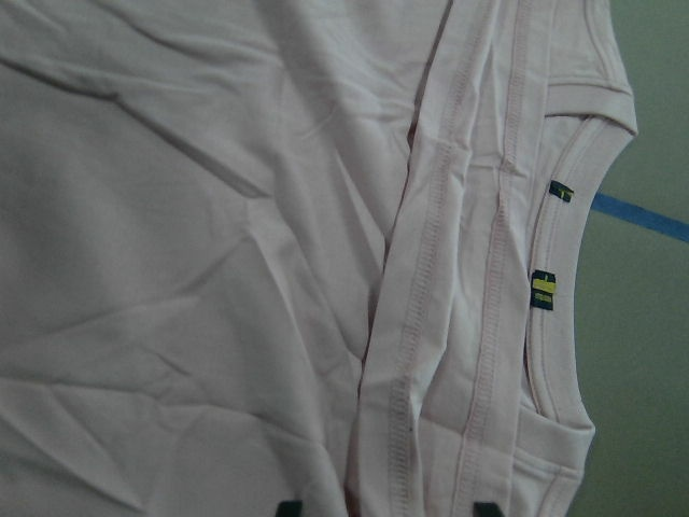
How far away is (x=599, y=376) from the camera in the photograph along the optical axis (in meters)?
0.227

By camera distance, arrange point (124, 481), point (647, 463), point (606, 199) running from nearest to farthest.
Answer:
point (124, 481), point (647, 463), point (606, 199)

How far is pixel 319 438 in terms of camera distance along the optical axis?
0.190 m

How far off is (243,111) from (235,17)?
4.6cm

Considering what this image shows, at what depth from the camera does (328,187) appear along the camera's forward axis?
214 millimetres

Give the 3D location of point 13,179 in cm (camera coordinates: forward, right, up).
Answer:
(18.7, -12.5, 2.9)

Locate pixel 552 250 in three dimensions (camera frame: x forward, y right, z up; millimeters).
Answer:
(235, 97, 3)

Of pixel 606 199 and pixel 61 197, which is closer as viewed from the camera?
pixel 61 197

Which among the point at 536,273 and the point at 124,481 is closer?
the point at 124,481

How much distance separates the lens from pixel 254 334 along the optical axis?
0.194m

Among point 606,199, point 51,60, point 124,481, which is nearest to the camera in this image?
point 124,481

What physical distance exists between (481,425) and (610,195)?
0.135 metres

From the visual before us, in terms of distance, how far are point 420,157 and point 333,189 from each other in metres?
0.043

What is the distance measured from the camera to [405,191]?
0.221 m

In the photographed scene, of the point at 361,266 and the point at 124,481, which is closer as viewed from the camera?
the point at 124,481

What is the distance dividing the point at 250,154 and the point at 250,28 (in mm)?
60

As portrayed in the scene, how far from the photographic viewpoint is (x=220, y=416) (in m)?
0.186

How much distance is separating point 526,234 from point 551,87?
8.1cm

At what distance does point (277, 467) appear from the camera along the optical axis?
0.186 metres

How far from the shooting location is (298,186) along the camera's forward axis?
0.693 feet

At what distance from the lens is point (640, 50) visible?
27.4 cm

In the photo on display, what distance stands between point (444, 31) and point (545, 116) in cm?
6.6

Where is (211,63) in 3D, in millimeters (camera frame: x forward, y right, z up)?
(214, -58, 83)
